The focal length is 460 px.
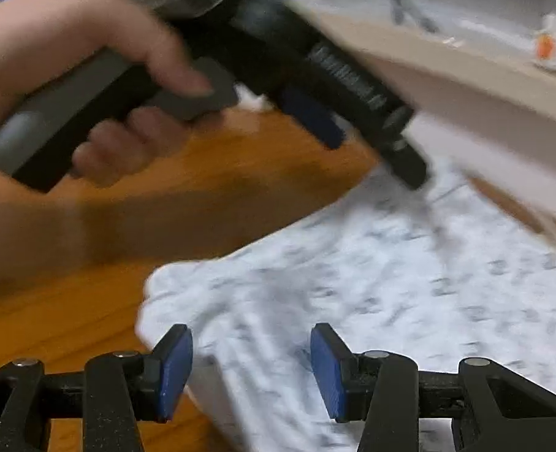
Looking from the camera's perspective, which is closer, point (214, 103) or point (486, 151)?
point (214, 103)

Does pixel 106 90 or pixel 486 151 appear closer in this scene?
pixel 106 90

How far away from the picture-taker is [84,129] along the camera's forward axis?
0.650 ft

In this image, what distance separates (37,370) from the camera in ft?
0.270

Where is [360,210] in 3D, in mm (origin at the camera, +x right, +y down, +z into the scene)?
(49, -9, 269)

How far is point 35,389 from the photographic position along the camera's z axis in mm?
75

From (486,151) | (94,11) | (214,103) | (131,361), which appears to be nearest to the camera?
(131,361)

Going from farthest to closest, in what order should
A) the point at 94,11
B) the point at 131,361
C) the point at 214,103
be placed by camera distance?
the point at 214,103 > the point at 94,11 > the point at 131,361

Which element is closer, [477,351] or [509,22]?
[477,351]

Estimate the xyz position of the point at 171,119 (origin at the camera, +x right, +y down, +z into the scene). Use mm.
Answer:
(-51, -51, 214)

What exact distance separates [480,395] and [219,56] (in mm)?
187

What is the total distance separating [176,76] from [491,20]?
391mm

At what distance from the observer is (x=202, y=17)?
182 millimetres

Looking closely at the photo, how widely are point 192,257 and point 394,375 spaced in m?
0.179

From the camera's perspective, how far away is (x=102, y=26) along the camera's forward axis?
179mm

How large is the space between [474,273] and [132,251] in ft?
0.635

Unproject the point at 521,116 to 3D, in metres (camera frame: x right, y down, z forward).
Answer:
(0.218, -0.097, 0.361)

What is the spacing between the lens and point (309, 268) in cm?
23.1

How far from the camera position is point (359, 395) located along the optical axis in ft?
0.316

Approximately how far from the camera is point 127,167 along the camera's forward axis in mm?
214

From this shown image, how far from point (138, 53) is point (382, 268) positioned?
0.160 m

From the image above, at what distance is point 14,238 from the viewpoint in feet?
0.805

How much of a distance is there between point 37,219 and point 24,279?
2.45 inches
